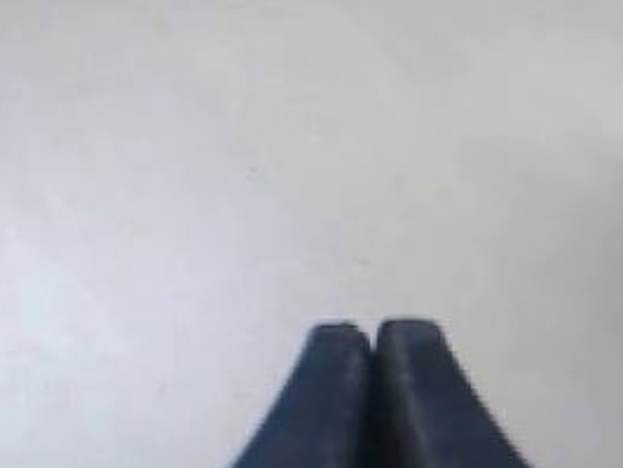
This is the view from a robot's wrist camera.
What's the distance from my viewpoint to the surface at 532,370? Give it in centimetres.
That's 52.3 centimetres.

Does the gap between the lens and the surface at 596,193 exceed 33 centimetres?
yes

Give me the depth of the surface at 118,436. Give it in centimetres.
46.7 centimetres, roughly.

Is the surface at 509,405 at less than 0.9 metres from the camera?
yes

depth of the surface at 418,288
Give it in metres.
It's roughly 0.553 metres from the lens.

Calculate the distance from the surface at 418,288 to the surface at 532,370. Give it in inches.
~2.6 inches

